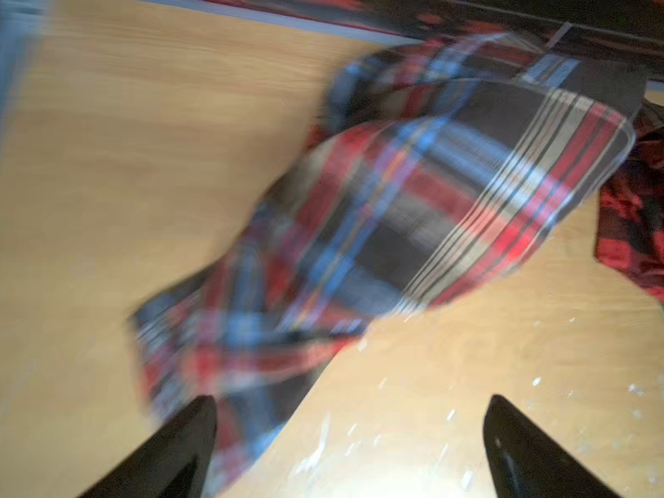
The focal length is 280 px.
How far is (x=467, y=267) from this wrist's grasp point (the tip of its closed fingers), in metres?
0.137

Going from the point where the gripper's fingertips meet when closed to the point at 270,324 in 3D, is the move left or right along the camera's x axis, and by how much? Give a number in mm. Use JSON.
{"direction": "left", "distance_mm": 55}

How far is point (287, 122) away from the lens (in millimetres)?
329

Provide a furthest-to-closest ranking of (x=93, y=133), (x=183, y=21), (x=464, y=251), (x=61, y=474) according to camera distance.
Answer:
(x=183, y=21)
(x=93, y=133)
(x=61, y=474)
(x=464, y=251)

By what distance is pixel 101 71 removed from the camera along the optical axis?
0.315 meters

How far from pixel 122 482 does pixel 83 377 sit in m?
0.251

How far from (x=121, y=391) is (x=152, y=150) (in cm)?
22.0

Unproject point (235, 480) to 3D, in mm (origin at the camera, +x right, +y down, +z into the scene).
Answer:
(-81, 182, 236)

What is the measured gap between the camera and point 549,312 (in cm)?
31.8

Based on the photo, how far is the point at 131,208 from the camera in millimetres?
283

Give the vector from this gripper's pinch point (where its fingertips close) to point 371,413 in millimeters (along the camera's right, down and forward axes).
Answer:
(37, 97, 173)

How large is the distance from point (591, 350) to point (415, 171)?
31.7cm

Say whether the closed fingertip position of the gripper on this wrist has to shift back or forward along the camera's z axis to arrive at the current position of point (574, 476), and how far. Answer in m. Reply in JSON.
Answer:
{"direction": "back", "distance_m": 0.035}

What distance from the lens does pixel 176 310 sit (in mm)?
264

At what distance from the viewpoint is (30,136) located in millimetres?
288

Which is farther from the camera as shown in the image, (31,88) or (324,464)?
(31,88)

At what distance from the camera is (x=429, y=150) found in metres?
0.184

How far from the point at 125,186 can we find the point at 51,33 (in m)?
0.199

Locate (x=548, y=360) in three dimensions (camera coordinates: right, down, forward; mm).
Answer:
(241, 116, 304)

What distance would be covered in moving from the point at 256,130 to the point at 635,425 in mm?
524

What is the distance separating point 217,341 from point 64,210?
0.639 feet

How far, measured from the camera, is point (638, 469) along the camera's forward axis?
0.291 meters

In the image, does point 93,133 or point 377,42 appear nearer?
point 93,133

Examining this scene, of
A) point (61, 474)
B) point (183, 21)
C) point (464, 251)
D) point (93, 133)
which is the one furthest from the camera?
point (183, 21)

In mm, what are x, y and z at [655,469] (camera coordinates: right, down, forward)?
(349, 223, 293)

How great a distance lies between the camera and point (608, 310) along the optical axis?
33.0 centimetres
